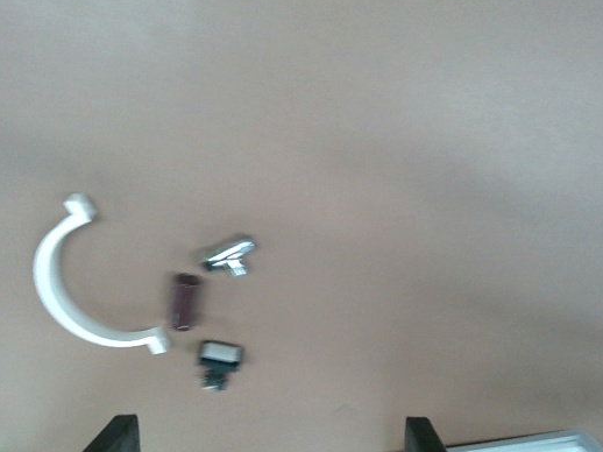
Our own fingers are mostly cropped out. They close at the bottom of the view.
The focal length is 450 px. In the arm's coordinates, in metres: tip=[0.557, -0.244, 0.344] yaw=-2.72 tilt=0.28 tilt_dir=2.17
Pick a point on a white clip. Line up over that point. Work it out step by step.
White clip: at (49, 284)
Spot straight below the gripper: (273, 213)
Gap right in the picture: about -0.252 m
Gap up in the picture: about -0.070 m
Picture right, in the arm's axes = (cos(yaw), sin(yaw)) = (cos(-2.72), sin(-2.72)) = (-0.912, -0.409)
Picture up, in the arm's axes = (-sin(yaw), cos(yaw)) = (0.409, -0.912)
Move = gap right * picture right + gap up * picture up = -0.252 * (-0.912, -0.409) + (-0.070) * (0.409, -0.912) = (0.201, 0.167) m
Goal = tip + move = (0.557, -0.244) + (0.201, 0.167) = (0.758, -0.077) m
Distance to move = sqrt(0.201^2 + 0.167^2) = 0.261 m
Lined up before the move (within 0.02 m)? 0.261 >= 0.02, so no
